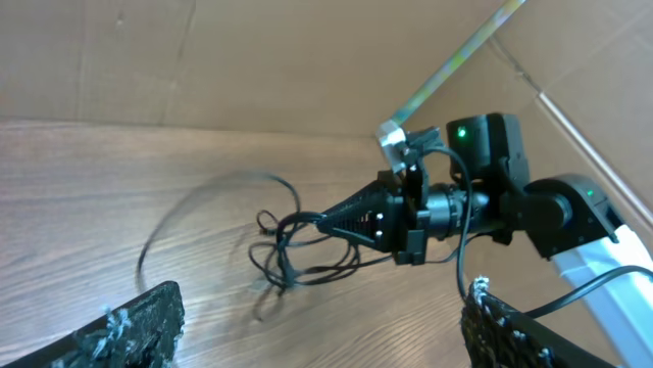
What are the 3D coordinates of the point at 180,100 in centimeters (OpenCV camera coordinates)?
(-30.3, -17.2, 67.6)

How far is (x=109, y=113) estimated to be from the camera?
63.2cm

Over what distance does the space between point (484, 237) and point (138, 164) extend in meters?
0.888

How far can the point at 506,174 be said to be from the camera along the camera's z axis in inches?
12.88

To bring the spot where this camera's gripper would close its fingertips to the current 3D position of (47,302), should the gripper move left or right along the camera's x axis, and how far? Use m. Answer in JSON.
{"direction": "left", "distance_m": 0.380}

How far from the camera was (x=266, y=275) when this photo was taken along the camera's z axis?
64.1cm

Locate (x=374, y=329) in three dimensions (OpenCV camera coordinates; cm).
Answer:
(10.0, 30.8, 70.2)

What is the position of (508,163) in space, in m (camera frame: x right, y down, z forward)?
(0.181, -0.021, 0.329)

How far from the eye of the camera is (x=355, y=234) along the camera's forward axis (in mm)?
344

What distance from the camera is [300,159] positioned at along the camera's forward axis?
0.883m

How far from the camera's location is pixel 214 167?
2.364 ft

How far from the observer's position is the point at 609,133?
0.716 meters

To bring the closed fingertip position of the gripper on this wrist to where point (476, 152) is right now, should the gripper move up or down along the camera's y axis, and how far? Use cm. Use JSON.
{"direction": "up", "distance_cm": 6.7}

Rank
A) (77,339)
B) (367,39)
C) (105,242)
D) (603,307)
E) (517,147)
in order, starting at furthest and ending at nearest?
(367,39)
(105,242)
(517,147)
(603,307)
(77,339)

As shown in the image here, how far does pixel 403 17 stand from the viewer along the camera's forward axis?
2.414 feet

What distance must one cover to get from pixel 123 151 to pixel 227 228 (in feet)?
0.797

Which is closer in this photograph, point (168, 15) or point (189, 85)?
point (168, 15)

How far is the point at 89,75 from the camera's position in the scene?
554 millimetres

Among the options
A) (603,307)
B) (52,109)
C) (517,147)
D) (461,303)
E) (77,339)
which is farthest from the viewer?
(461,303)

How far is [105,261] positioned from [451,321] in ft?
2.529

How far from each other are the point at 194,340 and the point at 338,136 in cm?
69.7

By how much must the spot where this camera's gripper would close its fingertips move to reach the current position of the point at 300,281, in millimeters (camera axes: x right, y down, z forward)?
(-54, 163, 577)

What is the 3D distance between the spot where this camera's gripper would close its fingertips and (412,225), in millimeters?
240

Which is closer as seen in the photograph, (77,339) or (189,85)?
(77,339)

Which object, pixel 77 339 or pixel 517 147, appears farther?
pixel 517 147

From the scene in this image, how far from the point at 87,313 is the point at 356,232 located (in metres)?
0.408

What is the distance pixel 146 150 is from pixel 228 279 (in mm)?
304
